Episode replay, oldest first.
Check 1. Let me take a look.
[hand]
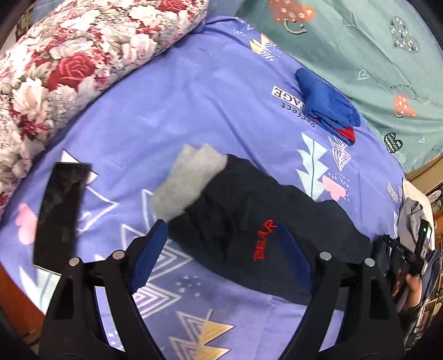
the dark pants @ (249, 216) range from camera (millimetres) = 204
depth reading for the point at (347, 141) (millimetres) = 375
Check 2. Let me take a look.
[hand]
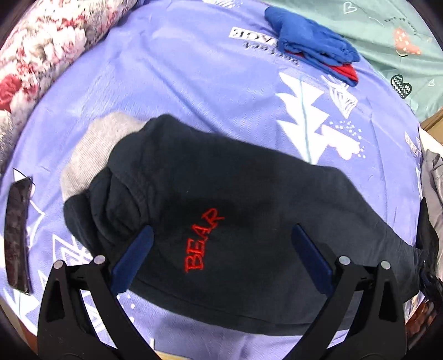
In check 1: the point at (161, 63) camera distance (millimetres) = 293
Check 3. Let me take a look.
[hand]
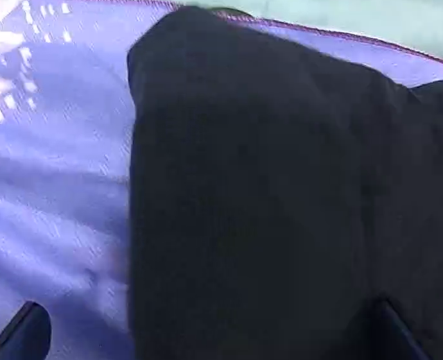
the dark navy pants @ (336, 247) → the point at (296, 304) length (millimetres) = 23
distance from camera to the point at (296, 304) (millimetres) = 113
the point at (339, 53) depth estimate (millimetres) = 230
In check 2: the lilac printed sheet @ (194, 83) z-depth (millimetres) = 186
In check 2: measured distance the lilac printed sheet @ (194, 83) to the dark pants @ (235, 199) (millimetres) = 150
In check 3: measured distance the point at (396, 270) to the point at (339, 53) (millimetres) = 154
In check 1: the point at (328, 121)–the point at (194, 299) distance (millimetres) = 441
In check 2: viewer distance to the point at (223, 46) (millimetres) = 210
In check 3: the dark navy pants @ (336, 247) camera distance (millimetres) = 123
